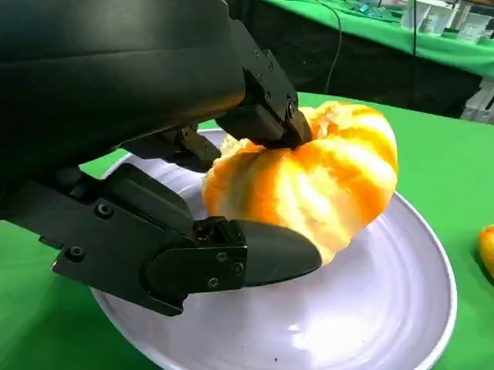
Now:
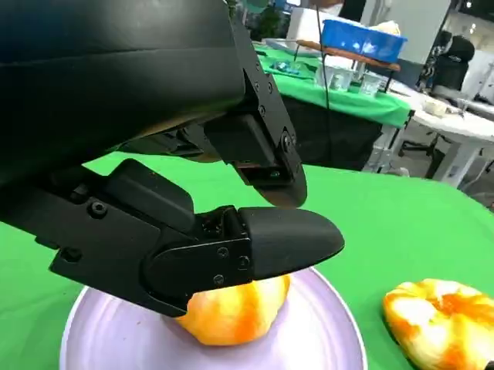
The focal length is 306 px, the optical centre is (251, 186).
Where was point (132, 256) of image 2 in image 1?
on the gripper
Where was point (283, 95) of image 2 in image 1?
[361, 39]
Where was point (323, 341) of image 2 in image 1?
[395, 264]
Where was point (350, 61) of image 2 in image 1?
out of view
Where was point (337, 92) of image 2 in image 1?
[428, 36]
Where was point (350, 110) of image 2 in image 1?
[442, 58]
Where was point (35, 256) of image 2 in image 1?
hidden
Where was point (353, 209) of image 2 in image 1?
[439, 149]
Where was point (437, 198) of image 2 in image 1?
out of view
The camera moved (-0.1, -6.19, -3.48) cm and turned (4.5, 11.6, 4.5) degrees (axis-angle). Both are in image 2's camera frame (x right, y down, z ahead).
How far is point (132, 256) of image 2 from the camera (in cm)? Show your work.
In image 1: it moves with the camera, so can't triangulate
Estimated depth ≈ 8.5 cm
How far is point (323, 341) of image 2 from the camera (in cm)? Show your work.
In image 1: (395, 264)
Lens distortion: small
With the camera's turn undone = (395, 264) rotated by (-4.5, -11.6, -4.5) degrees = (333, 275)
Shift in y = 275 - 341 = -66 px
Pixels from centre = 275 - 186 = 89 px
Depth = (focal length · move down - pixels from centre · move ahead) / shift = (306 · (-6.19) - 89 · (-3.48)) / (-66) = (-1894.14 - (-309.72)) / (-66) = -1584.42 / (-66) = 24.0 cm
